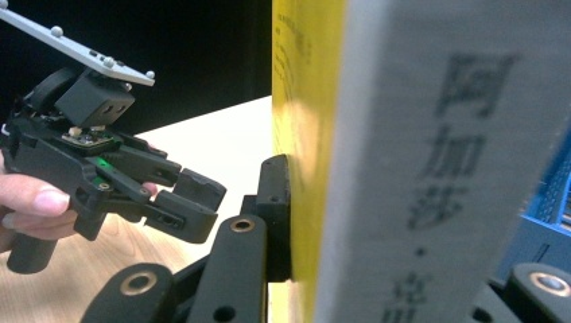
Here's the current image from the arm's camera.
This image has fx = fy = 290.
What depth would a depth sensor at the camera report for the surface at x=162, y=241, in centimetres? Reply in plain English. The distance between the camera and the surface at x=162, y=241 comes out to 29.4 centimetres.
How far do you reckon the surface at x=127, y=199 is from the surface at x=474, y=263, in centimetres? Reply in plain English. The Euclidean distance from the surface at x=127, y=199 to the surface at x=474, y=263 measures 17.4 centimetres.
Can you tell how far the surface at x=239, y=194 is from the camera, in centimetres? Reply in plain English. The surface at x=239, y=194 has a depth from the camera of 36.5 centimetres.
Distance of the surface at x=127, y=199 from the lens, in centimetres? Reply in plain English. Along the camera's viewing axis, the surface at x=127, y=199 is 16.9 centimetres out.
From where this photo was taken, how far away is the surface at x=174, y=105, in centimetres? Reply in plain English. Looking through the camera, the surface at x=174, y=105 is about 130.7 centimetres away.
